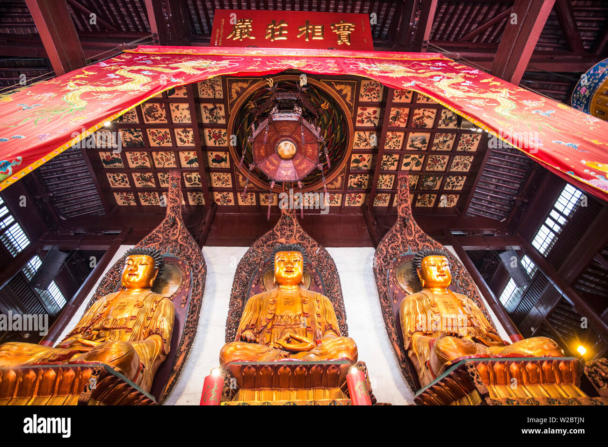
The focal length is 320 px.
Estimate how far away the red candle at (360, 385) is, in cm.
216.8
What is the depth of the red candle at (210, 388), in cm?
192.1
